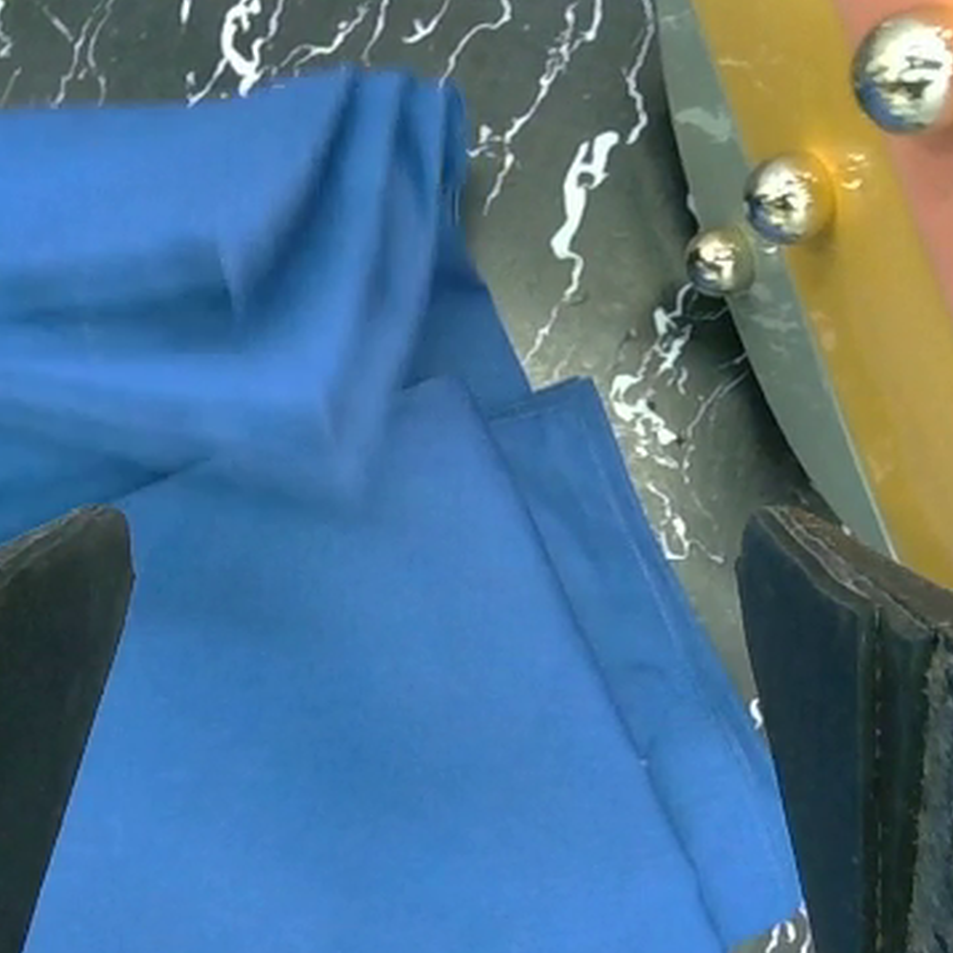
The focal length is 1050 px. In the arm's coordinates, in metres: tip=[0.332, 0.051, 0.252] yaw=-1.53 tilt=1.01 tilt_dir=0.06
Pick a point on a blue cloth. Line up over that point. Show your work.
Blue cloth: pixel (424, 770)
Going straight down, the gripper lands at: (467, 532)
Error right in the picture ~ -0.014 m
Error up in the picture ~ -0.070 m
Picture right, in the arm's axes = (cos(yaw), sin(yaw)) = (cos(-1.53), sin(-1.53)) = (0.041, -0.999)
Picture up, in the arm's axes = (-sin(yaw), cos(yaw)) = (0.999, 0.041)
Move = error right * picture right + error up * picture up = -0.014 * (0.041, -0.999) + (-0.070) * (0.999, 0.041) = (-0.071, 0.011) m
Goal = tip + move = (0.332, 0.051) + (-0.071, 0.011) = (0.261, 0.062) m
Length of the move = sqrt((-0.071)**2 + 0.011**2) = 0.072 m
Lined up before the move (within 0.02 m)? 0.072 >= 0.02, so no
